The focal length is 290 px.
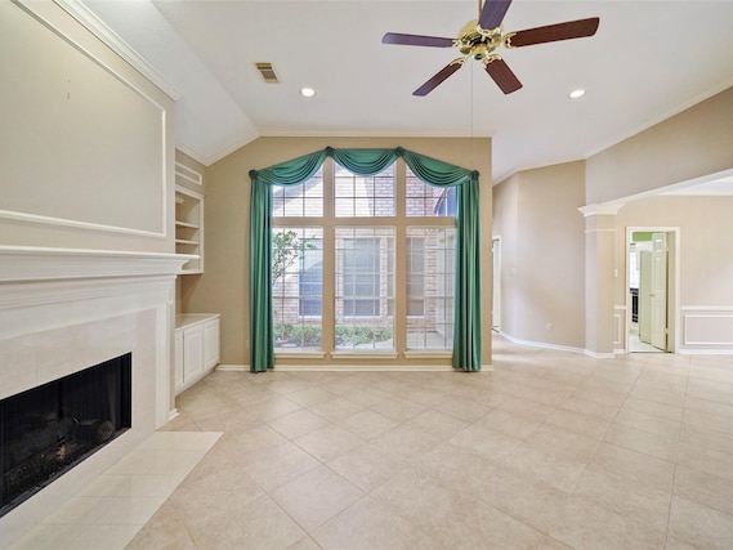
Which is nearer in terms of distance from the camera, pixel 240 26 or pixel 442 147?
pixel 240 26

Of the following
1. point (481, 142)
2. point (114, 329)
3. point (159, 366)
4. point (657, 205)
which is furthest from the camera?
point (657, 205)

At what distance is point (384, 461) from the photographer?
222 centimetres

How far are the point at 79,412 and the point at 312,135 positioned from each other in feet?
12.3

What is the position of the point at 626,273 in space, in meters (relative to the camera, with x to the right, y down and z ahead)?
(4.34, -0.03, 4.85)

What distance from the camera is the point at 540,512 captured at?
1751 mm

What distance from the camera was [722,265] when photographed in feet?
16.1

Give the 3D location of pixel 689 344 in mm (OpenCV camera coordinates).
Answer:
(5531, 1186, 4970)

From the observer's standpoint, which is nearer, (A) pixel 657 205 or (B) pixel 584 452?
(B) pixel 584 452

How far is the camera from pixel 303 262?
4.21 meters

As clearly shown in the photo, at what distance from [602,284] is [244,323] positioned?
18.5 ft

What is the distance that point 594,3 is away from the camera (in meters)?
2.05

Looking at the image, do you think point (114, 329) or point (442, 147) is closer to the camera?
point (114, 329)

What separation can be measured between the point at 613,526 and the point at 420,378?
2.36 metres

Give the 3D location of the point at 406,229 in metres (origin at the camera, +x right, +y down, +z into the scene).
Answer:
(0.57, -0.64, 4.17)

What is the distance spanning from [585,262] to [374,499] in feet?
16.8

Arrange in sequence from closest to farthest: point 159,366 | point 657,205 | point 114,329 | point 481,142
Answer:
point 114,329, point 159,366, point 481,142, point 657,205

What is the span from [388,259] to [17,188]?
11.2 feet

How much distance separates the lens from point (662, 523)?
1676 mm

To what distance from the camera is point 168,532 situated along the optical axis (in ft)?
5.37

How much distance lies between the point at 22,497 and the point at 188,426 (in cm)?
112

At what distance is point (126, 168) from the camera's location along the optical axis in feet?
7.51

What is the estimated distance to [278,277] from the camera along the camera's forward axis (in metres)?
4.21
